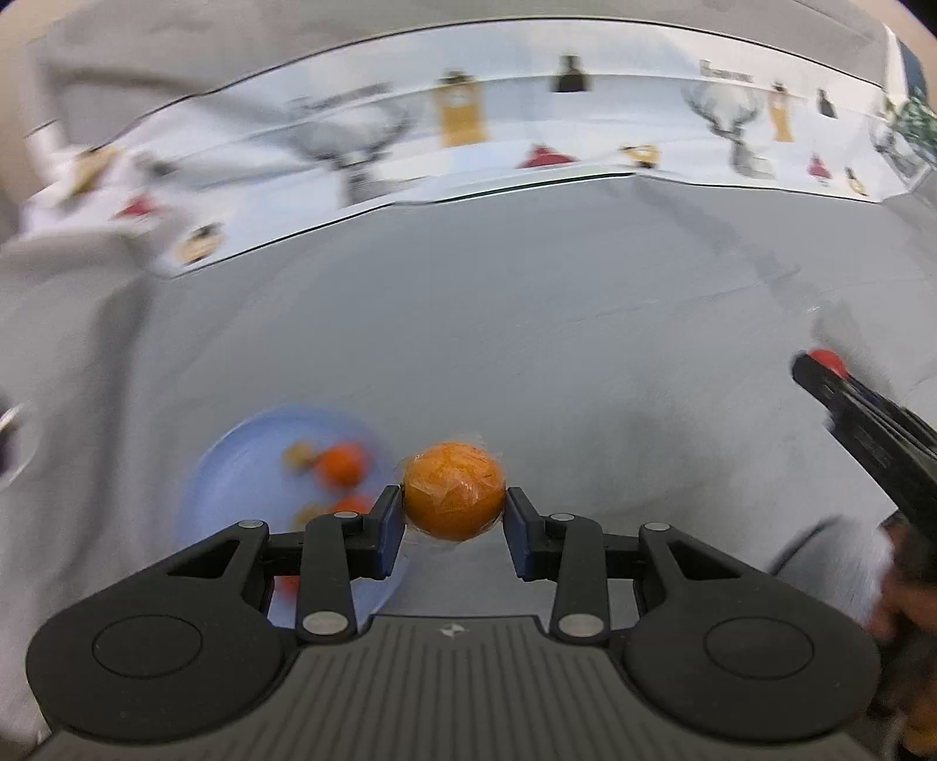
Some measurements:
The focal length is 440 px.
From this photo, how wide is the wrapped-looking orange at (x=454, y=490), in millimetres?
~33 mm
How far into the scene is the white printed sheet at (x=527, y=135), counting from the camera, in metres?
~0.529 m
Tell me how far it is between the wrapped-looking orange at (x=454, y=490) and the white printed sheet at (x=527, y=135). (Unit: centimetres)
~56.3 cm
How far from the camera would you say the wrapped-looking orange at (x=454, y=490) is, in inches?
~5.2 in
